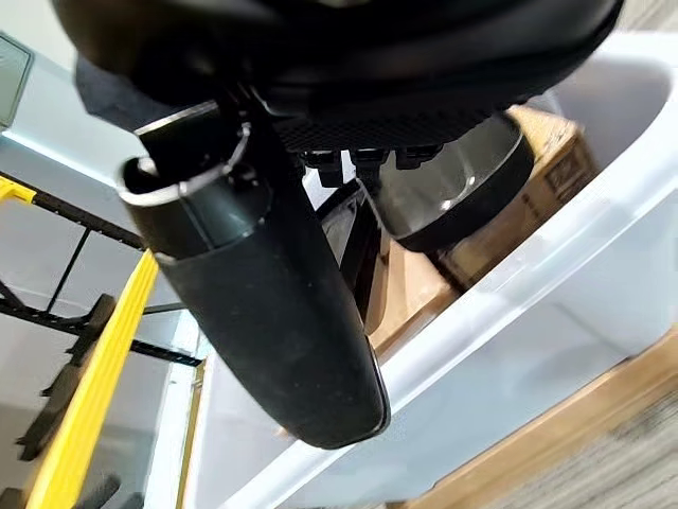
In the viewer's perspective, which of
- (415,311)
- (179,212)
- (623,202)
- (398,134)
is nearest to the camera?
(179,212)

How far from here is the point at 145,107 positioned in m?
0.052

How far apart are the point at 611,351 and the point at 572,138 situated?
21.7 cm

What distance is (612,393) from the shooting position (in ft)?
1.251

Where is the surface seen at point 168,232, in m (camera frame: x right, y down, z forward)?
(-0.027, -0.005, 0.052)

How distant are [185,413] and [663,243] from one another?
1.236 meters

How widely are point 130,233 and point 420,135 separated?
1.068m

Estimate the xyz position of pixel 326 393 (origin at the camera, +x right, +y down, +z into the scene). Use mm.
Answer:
(-2, 31, 75)

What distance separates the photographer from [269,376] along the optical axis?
71 mm

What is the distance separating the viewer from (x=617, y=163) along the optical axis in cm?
15.6

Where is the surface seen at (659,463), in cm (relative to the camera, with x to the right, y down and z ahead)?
(42.1, 26.2, 39.7)

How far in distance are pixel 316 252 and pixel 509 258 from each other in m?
0.154

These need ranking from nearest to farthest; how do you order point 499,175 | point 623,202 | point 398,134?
point 398,134
point 623,202
point 499,175

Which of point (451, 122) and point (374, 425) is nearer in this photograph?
point (451, 122)

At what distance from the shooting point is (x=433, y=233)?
0.262 metres

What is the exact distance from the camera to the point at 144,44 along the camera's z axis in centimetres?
4.6

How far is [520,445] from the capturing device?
1.319 ft

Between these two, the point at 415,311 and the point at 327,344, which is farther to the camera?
the point at 415,311

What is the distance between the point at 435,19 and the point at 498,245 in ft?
0.936

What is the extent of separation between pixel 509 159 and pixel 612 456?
0.479m

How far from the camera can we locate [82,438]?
532 millimetres

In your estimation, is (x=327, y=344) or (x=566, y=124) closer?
(x=327, y=344)

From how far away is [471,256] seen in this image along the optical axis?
0.294 meters
